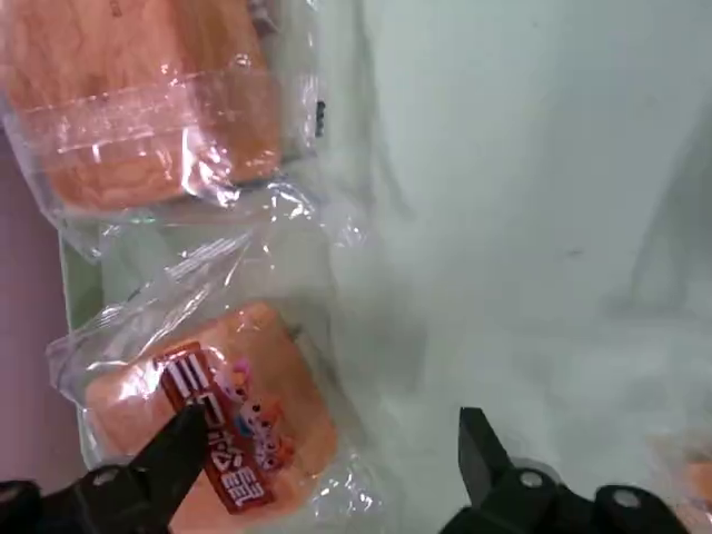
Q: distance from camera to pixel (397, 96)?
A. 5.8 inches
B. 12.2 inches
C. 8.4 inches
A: A. 5.8 inches
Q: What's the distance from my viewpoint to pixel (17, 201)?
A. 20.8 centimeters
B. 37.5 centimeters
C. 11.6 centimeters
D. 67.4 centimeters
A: A. 20.8 centimeters
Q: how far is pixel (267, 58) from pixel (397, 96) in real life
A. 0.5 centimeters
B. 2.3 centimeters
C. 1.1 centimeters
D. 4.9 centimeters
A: D. 4.9 centimeters
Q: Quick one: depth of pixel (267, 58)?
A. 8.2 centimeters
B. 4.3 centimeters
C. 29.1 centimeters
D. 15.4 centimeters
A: D. 15.4 centimeters
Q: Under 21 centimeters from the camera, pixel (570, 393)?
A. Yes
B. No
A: A. Yes
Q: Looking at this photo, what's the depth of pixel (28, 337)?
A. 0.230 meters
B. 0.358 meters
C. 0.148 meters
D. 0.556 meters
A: A. 0.230 meters
